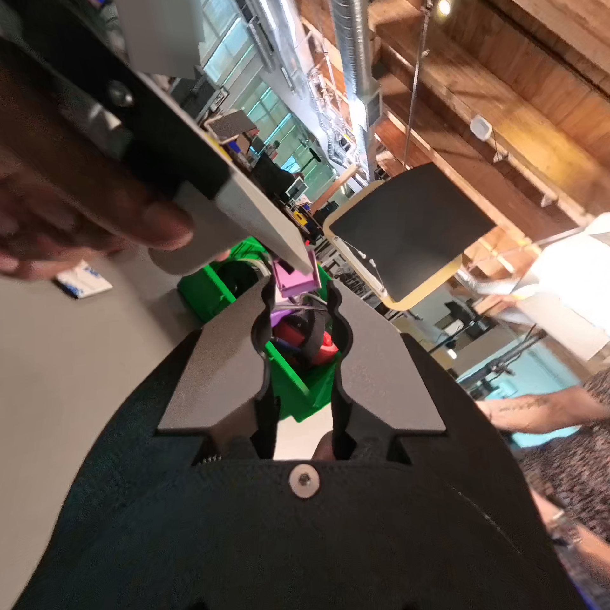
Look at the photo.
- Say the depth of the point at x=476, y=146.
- 3.86 meters.
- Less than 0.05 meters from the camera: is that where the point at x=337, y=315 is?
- No.
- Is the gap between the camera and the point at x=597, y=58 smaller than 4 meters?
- Yes.
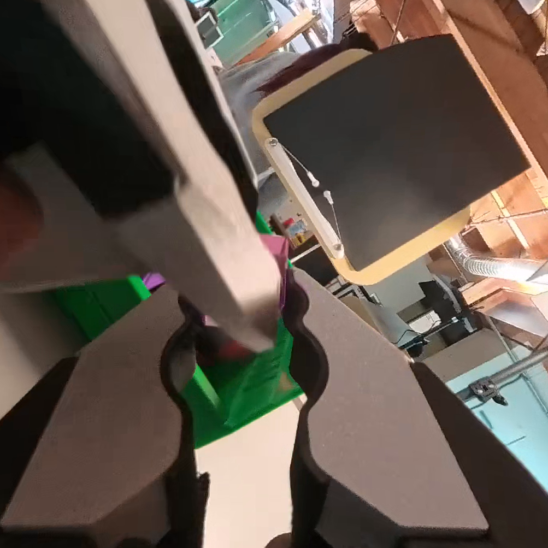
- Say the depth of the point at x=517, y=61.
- 4.34 meters.
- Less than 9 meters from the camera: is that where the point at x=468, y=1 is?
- Yes.
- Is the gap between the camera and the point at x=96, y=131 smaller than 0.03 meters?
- No.
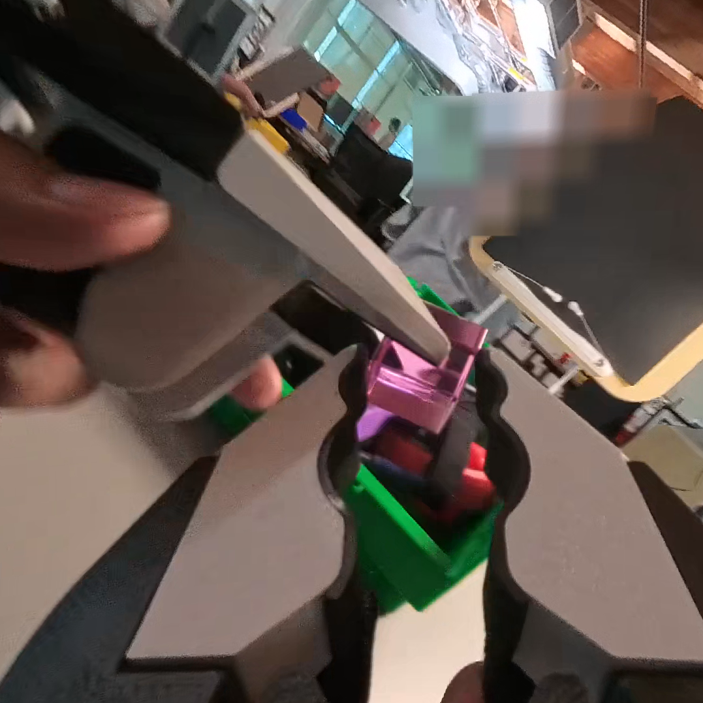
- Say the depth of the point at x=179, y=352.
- 0.12 meters.
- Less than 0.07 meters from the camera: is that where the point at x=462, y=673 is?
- No.
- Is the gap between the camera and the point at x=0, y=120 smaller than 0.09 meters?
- No.
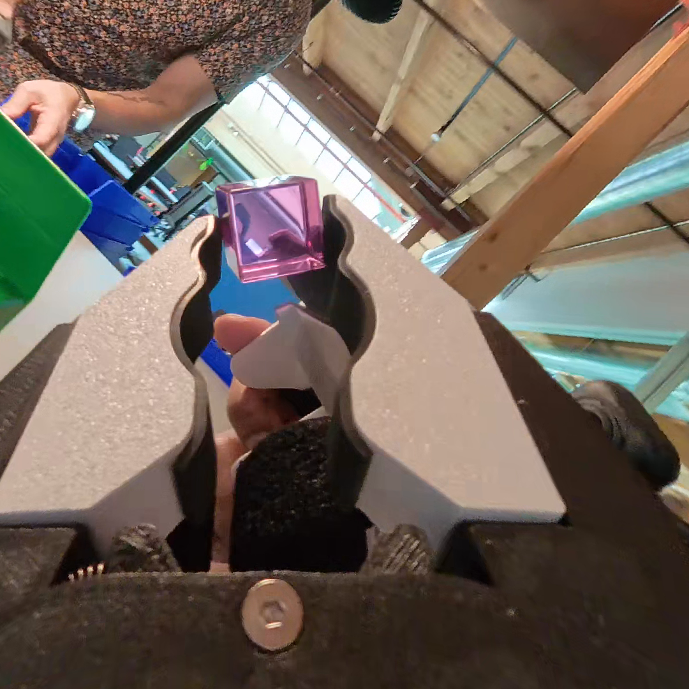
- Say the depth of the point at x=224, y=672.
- 0.05 meters.
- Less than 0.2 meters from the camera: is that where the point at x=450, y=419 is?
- Yes.
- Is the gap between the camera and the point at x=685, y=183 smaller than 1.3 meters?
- No.
